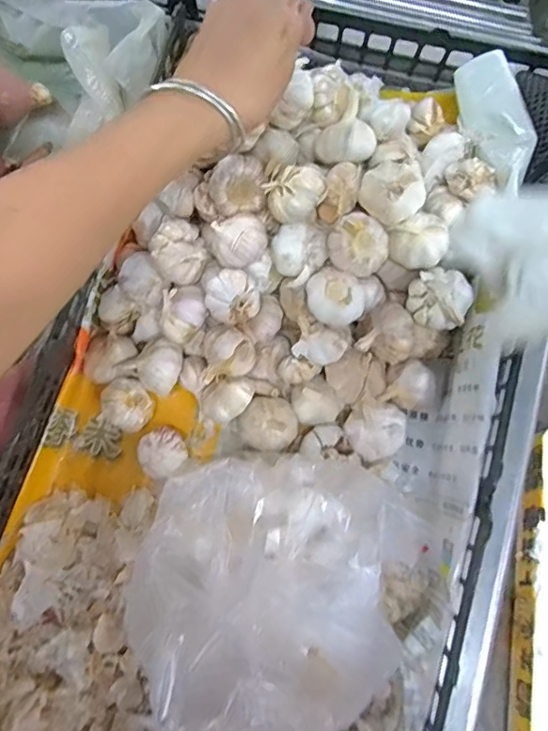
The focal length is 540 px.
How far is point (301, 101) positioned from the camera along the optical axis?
44.1cm

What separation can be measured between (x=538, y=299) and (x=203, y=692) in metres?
0.275

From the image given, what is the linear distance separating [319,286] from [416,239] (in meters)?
0.087

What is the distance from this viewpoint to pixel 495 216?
232 mm

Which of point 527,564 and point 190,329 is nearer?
point 190,329

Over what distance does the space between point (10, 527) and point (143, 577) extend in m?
0.177

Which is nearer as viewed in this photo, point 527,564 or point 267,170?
point 267,170

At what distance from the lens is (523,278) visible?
23.0 centimetres

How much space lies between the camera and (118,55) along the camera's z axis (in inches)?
20.57

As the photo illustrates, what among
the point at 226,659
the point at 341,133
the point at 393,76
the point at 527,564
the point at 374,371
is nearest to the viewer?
the point at 226,659

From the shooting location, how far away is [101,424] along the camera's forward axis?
20.67 inches

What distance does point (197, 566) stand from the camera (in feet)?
1.169

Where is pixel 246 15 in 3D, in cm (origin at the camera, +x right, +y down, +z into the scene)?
(-1.7, -21.4, 32.2)

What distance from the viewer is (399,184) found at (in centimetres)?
42.9

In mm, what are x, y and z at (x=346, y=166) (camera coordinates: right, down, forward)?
(60, -170, 461)

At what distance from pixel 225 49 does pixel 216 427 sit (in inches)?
12.68

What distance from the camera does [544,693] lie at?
57.1 centimetres

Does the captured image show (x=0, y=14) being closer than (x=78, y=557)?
No

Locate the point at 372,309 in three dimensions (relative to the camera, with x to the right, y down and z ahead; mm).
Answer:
(87, -51, 495)

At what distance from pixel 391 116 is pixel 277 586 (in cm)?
37.9

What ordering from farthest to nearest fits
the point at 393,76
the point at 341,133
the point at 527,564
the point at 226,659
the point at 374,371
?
the point at 527,564
the point at 393,76
the point at 374,371
the point at 341,133
the point at 226,659

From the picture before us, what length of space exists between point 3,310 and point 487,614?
424 millimetres

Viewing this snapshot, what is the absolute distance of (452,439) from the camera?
1.517ft
